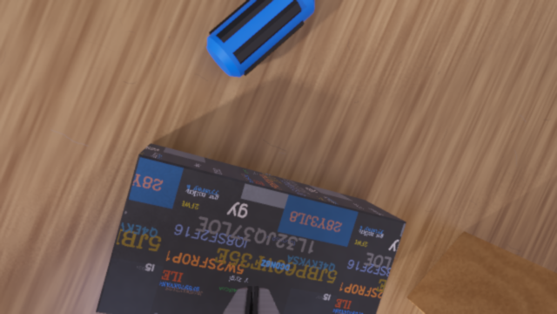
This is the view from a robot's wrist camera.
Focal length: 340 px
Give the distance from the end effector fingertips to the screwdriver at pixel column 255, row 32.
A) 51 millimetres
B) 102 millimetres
B
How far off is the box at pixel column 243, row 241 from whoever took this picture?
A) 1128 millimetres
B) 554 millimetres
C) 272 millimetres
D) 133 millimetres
D
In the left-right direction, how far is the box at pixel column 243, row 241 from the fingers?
Left by 5 millimetres.
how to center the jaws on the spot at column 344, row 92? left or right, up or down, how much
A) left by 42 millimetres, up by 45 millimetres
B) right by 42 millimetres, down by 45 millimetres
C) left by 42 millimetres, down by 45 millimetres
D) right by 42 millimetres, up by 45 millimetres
D
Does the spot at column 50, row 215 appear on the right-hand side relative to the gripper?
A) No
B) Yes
A
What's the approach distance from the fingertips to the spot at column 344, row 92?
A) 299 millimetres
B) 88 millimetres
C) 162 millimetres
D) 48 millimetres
B
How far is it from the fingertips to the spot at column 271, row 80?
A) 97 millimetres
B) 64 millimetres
A
